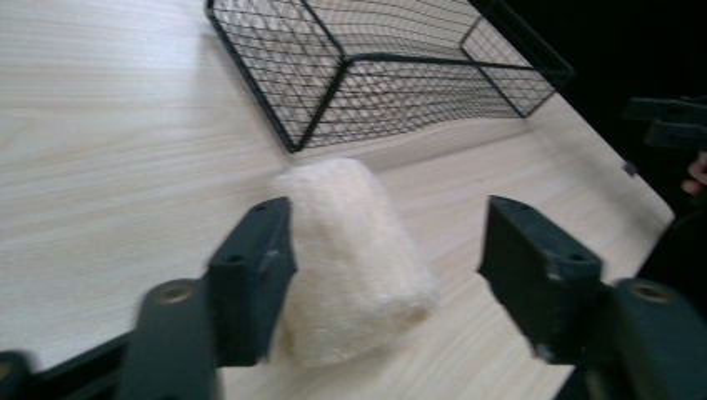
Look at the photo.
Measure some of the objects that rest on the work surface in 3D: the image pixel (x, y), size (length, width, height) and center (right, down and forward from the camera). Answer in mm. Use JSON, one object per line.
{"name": "white folded towel", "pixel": [361, 282], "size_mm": [79, 48, 65], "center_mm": [-12, 29, 163]}

